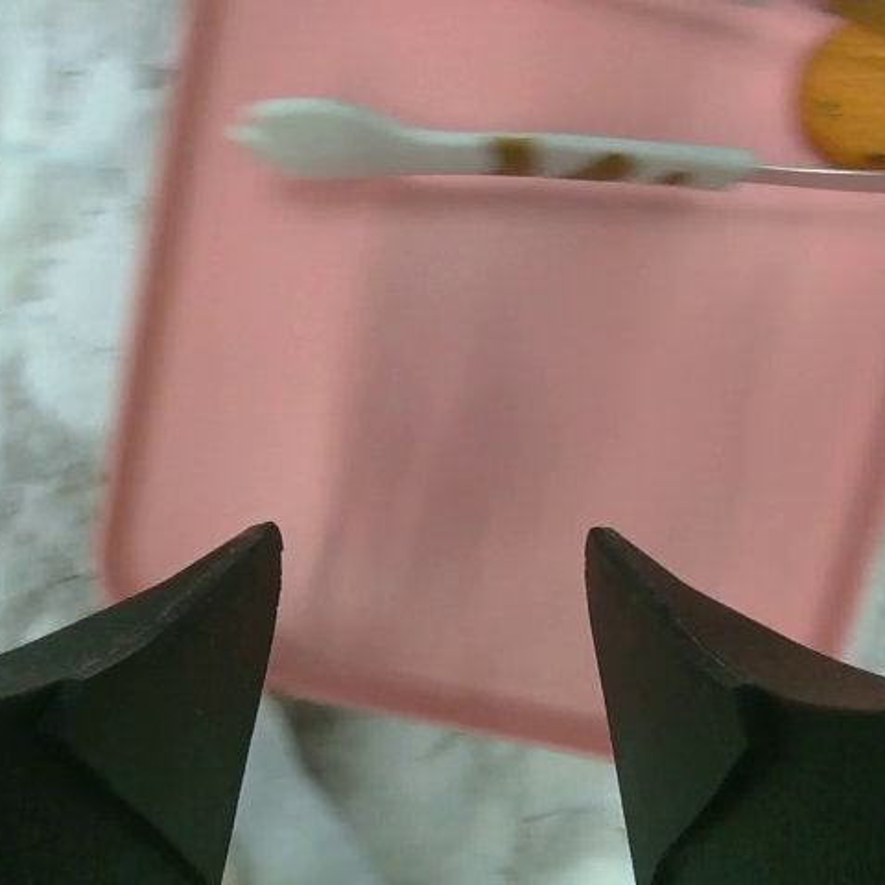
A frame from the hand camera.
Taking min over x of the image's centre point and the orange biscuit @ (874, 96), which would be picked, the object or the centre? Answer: the centre
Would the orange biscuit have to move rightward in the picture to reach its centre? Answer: no
